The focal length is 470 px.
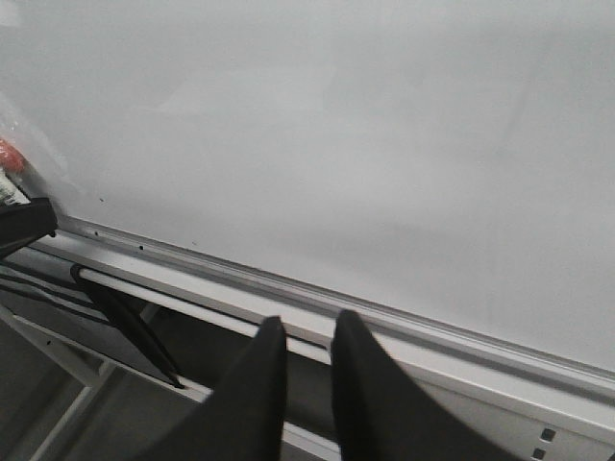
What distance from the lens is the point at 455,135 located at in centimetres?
17.0

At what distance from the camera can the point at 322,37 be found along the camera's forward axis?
0.162 metres

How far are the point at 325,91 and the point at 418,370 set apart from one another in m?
0.217

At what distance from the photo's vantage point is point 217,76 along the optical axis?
7.75 inches

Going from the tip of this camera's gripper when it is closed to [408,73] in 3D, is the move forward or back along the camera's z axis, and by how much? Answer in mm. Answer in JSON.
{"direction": "forward", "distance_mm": 41}

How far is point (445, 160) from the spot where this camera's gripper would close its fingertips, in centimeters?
9.7

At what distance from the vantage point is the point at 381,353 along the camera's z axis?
0.091 m

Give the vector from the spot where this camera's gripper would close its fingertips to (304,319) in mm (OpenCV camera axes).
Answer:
(-6, 38, 213)

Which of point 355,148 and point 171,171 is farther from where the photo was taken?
point 171,171

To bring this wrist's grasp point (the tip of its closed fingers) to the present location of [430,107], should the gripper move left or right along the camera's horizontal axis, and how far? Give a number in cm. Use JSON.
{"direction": "right", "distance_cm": 4.1}

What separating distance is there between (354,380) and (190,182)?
0.674ft

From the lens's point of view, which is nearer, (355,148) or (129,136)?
(355,148)

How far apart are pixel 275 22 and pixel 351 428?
13.4 centimetres

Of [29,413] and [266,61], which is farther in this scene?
[29,413]

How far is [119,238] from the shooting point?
14.53 inches

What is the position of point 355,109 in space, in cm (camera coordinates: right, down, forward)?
(1.7, -4.2, 18.0)

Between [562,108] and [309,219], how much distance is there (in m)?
0.131

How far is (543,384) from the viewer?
0.881ft

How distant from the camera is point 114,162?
0.944 feet

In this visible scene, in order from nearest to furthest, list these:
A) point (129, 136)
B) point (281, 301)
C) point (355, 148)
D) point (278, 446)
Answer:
1. point (278, 446)
2. point (355, 148)
3. point (129, 136)
4. point (281, 301)

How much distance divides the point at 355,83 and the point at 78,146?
201 millimetres

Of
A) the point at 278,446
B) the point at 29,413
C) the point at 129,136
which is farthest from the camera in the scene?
the point at 29,413

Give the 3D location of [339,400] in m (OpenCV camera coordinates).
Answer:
(0.006, 0.039, 0.102)

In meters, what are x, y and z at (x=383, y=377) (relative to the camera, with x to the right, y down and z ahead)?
(0.013, 0.027, 0.082)

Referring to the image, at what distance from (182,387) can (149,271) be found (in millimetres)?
391

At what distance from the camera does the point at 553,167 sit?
0.535 feet

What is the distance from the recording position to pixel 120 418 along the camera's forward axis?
1.233 m
